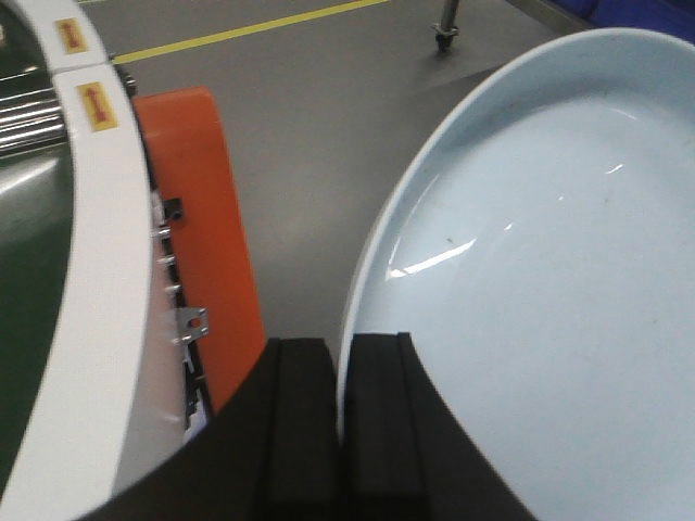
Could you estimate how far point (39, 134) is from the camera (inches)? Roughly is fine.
Looks like 22 in.

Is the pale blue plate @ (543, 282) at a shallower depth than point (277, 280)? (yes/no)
yes

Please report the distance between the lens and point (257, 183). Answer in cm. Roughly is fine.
That's 167 cm.

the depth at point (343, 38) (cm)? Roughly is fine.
Approximately 233 cm.

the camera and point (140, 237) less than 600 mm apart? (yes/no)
yes

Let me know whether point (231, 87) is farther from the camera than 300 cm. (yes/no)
no

